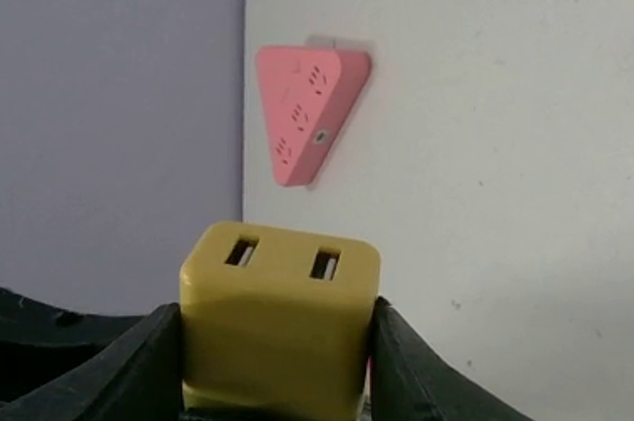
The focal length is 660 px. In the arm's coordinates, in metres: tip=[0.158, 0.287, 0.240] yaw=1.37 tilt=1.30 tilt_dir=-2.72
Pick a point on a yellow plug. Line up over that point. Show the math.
Yellow plug: pixel (276, 301)
Spot straight below the gripper: right of the picture
Offset right in the picture ≈ 0.019 m, ignoring height (the point only appears left of the landing spot because of the viewpoint)
Offset up in the picture ≈ 0.007 m
Picture right, in the arm's axes = (cos(yaw), sin(yaw)) = (cos(1.37), sin(1.37)) = (0.199, 0.980)
Picture up, in the arm's axes = (-sin(yaw), cos(yaw)) = (-0.980, 0.199)
Move = offset right × picture right + offset up × picture up = 0.019 × (0.199, 0.980) + 0.007 × (-0.980, 0.199) = (-0.003, 0.020) m
New position = tip + move = (0.158, 0.287) + (-0.003, 0.020) = (0.155, 0.307) m
Distance to move = √((-0.003)² + 0.020²) = 0.02022 m
Lined up to begin with (within 0.02 m)? 0.02022 ≥ 0.02, so no
